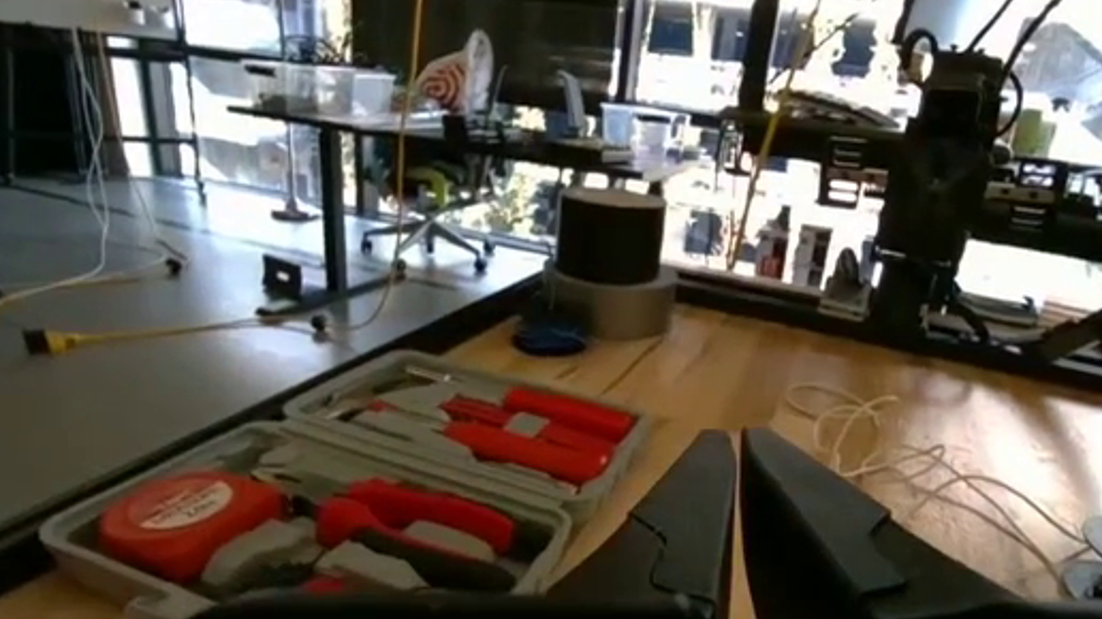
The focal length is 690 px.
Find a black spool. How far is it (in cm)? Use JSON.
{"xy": [609, 248], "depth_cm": 64.7}
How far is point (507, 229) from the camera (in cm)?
371.9
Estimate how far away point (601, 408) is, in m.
0.478
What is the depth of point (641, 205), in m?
0.656
